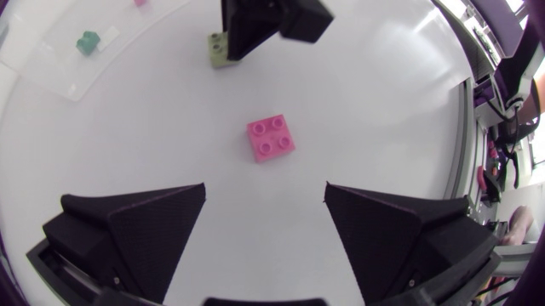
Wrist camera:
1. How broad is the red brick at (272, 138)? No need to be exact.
~33 millimeters
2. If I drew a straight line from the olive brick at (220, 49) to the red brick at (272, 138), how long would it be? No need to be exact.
~100 millimeters
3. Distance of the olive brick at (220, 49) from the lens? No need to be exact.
~169 millimeters
